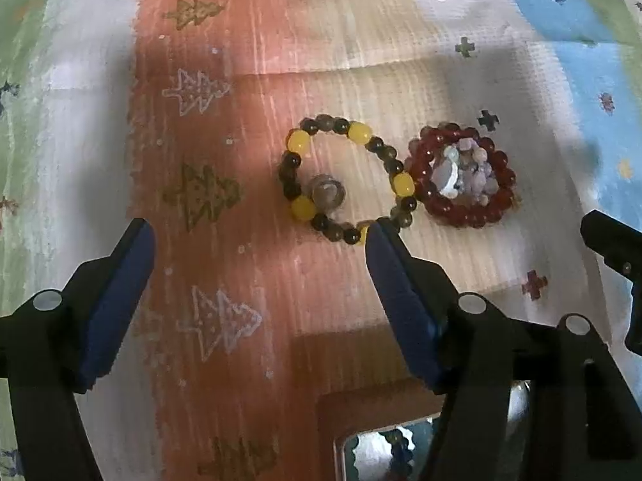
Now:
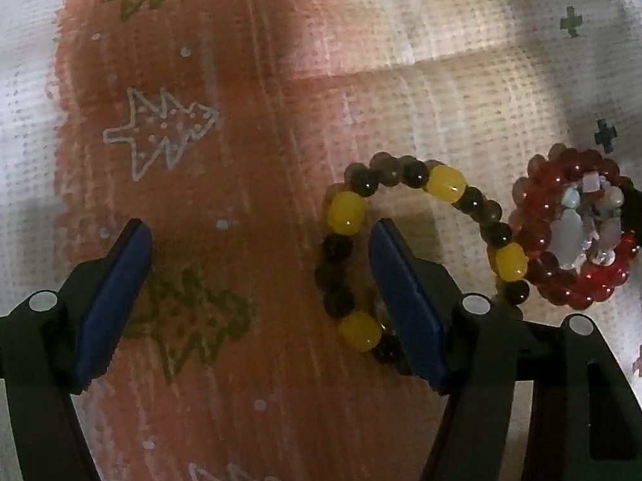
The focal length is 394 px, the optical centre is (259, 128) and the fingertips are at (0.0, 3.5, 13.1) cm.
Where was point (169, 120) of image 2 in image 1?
[202, 87]
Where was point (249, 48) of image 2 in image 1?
[251, 52]
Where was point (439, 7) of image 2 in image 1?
[368, 35]
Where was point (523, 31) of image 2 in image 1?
[426, 52]
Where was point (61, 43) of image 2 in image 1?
[138, 38]
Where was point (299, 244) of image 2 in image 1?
[271, 157]
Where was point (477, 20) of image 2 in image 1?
[393, 44]
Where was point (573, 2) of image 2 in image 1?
[468, 35]
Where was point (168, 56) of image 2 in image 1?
[204, 52]
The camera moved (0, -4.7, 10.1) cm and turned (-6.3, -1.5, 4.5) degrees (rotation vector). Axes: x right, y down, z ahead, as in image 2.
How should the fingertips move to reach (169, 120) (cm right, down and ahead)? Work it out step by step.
Same point in image 1: (202, 87)
Lens distortion: small
Without the rotation = (202, 87) rotated by (6.3, 1.5, -4.5) degrees = (207, 47)
Disparity in y = 47 - 120 = -73 px
Pixels from centre = 47 - 128 = -81 px
Depth = (focal length * move down - pixels from centre * move ahead) / disparity = (394 * (-4.7) - (-81) * 10.1) / (-73) = (-1851.8 - (-818.1)) / (-73) = -1033.7 / (-73) = 14.2 cm
Right of the camera = (x - centre x) * depth / focal length = (169 - 259) * 14.2 / 394 = -3.2 cm
Down from the camera = (y - centre y) * depth / focal length = (120 - 128) * 14.2 / 394 = -0.3 cm
Offset = (right, down, depth) - fingertips = (-3.2, -0.3, 14.2) - (0.0, 3.5, 13.1) = (-3.2, -3.8, 1.1) cm
If I closed now, would that point be between the fingertips? no
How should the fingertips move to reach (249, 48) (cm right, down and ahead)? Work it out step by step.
Same point in image 1: (251, 52)
Lens distortion: small
Without the rotation = (251, 52) rotated by (6.3, 1.5, -4.5) degrees = (253, 6)
Disparity in y = 6 - 48 = -42 px
Pixels from centre = 6 - 128 = -122 px
Depth = (focal length * move down - pixels from centre * move ahead) / disparity = (394 * (-4.7) - (-122) * 10.1) / (-42) = (-1851.8 - (-1232.2)) / (-42) = -619.6 / (-42) = 14.8 cm
Right of the camera = (x - centre x) * depth / focal length = (249 - 259) * 14.8 / 394 = -0.4 cm
Down from the camera = (y - centre y) * depth / focal length = (48 - 128) * 14.8 / 394 = -3.0 cm
Offset = (right, down, depth) - fingertips = (-0.4, -3.0, 14.8) - (0.0, 3.5, 13.1) = (-0.4, -6.5, 1.7) cm
If I closed now, would that point be between the fingertips? no
